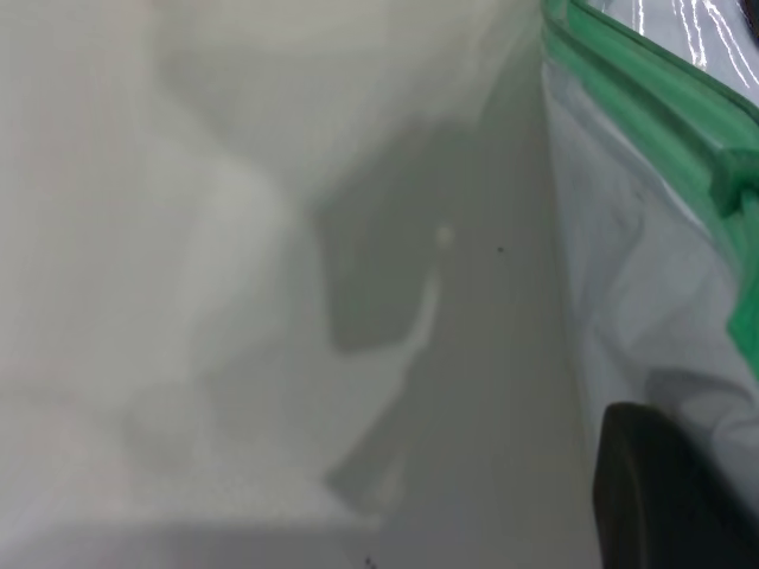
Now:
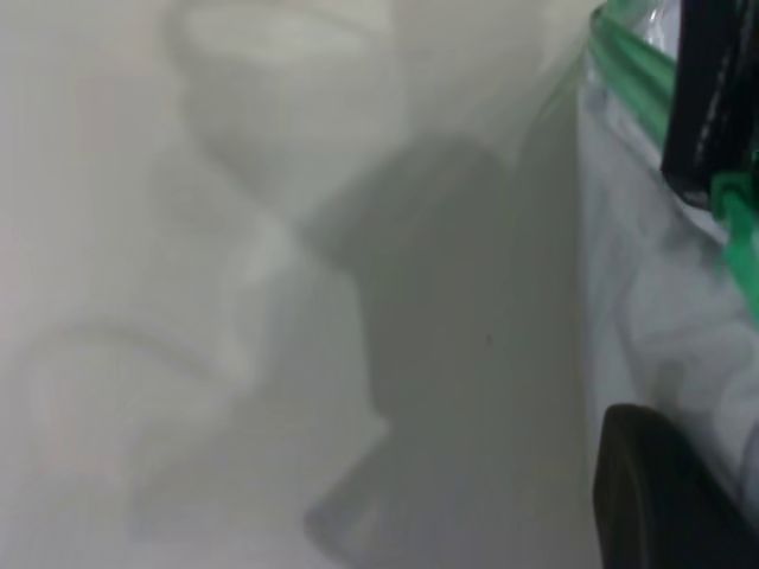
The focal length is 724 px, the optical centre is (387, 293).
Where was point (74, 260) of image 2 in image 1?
[32, 165]
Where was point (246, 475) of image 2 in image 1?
[228, 400]
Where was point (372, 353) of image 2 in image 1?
[365, 270]
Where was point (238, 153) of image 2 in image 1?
[215, 44]
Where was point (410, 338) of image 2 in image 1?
[407, 253]
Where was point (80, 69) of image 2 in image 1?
out of view
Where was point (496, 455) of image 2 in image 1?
[498, 378]
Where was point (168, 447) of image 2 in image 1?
[143, 370]
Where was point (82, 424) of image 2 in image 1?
[47, 346]
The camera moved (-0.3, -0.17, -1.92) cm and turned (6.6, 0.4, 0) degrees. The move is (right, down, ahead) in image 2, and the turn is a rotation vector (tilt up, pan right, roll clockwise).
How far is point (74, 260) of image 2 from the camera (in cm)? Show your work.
In image 1: (32, 165)
Lens distortion: small
Without the rotation = (32, 165) rotated by (-6.6, -0.4, 0) degrees = (31, 249)
Shift in x = 31 − 74 = -43 px
Pixels from centre = 31 − 387 = -356 px
Depth = (focal length × move right − pixels from centre × move ahead) / shift = (724 × (-0.3) − (-356) × (-1.92)) / (-43) = (-217.2 − 683.52) / (-43) = -900.72 / (-43) = 20.9 cm
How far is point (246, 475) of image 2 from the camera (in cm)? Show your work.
In image 1: (228, 400)
Lens distortion: small
Without the rotation = (228, 400) rotated by (-6.6, -0.4, 0) degrees = (219, 487)
Shift in x = 219 − 246 = -27 px
Pixels from centre = 219 − 387 = -168 px
Depth = (focal length × move right − pixels from centre × move ahead) / shift = (724 × (-0.3) − (-168) × (-1.92)) / (-27) = (-217.2 − 322.56) / (-27) = -539.76 / (-27) = 20.0 cm
